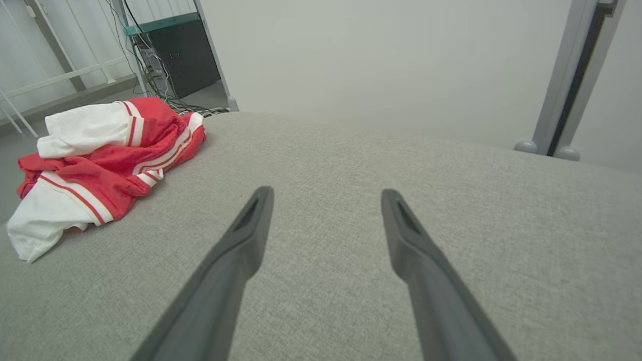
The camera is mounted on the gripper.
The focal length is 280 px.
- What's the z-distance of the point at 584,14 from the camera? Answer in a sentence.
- The point at 584,14 appears at a camera distance of 393 millimeters.
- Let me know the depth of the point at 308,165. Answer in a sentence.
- Seen from the camera, the point at 308,165 lies at a depth of 329 millimeters.
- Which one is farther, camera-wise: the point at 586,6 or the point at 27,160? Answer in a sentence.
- Of the point at 586,6 and the point at 27,160, the more distant from the viewpoint is the point at 586,6.
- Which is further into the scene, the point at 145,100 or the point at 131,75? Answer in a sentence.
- Measured from the camera, the farther of the point at 145,100 and the point at 131,75 is the point at 131,75.
